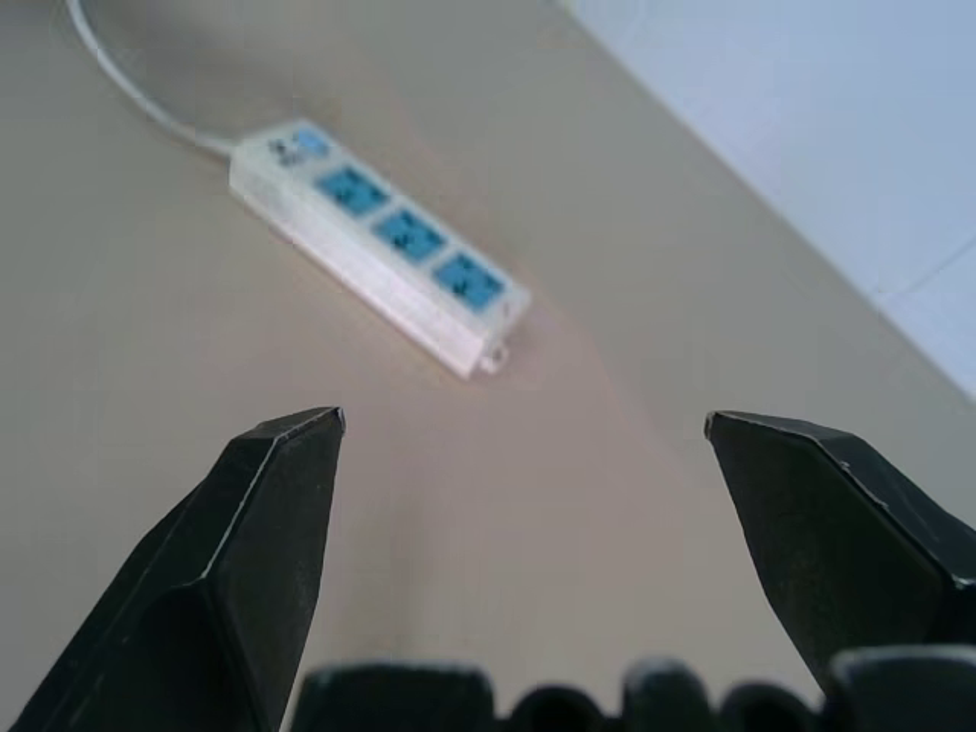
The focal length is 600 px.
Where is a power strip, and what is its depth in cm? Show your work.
Location: (343, 214)
Opposite edges: (249, 138), (503, 340)
Size in pixels = √((503 − 249)² + (340 − 138)²) = 325 px
True size ≈ 16.1 cm
Distance = focal length × true size / size in pixels = 600 × 16.1 / 325 = 29.7 cm
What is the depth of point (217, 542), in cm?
6.1
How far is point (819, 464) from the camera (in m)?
0.073
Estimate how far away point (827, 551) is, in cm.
7.2
